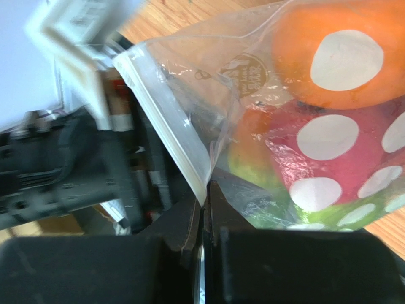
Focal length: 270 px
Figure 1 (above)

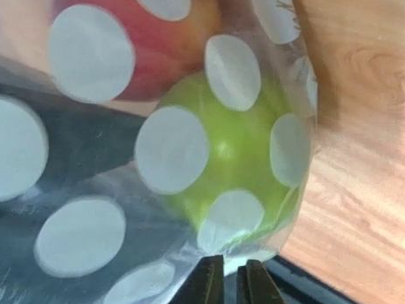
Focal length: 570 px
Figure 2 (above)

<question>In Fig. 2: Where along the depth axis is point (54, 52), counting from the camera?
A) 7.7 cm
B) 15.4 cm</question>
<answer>B)</answer>
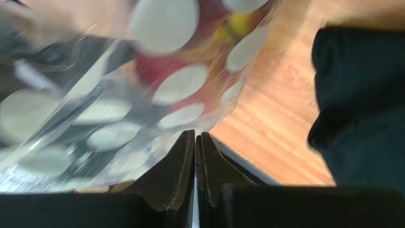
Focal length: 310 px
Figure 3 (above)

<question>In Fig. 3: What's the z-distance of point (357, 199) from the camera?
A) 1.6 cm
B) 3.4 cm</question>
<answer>B)</answer>
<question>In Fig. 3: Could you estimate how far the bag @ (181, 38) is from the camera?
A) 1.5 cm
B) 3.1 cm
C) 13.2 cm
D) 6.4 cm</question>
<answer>C)</answer>
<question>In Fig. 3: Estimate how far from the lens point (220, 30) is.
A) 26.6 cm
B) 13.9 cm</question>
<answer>B)</answer>
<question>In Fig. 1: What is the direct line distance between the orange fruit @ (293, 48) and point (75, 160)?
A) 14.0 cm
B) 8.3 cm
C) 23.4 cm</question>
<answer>A)</answer>
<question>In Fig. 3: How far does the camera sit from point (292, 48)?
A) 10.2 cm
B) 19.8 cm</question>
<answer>B)</answer>
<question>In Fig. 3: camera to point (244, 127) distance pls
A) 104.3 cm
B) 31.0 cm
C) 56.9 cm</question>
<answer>B)</answer>
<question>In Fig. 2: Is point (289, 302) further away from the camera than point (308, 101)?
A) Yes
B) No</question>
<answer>A)</answer>
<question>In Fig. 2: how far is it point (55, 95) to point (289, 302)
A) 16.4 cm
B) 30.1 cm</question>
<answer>B)</answer>
